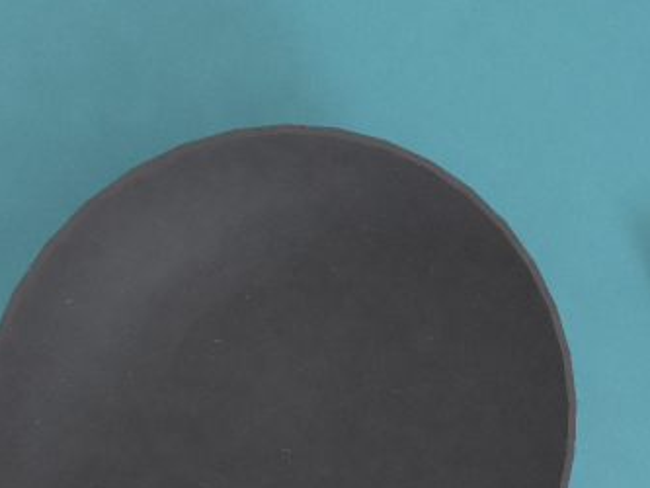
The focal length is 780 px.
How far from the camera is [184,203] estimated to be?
28.6 cm

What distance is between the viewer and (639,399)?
0.36m

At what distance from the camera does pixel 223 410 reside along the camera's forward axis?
1.044 ft

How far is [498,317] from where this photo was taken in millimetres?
301

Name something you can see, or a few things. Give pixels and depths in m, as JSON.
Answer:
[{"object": "bowl", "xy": [278, 412], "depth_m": 0.323}]

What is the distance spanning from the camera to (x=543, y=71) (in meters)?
0.35

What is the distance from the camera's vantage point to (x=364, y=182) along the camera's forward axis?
29.1cm

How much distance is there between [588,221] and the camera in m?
0.35

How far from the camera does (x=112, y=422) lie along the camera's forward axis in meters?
0.30
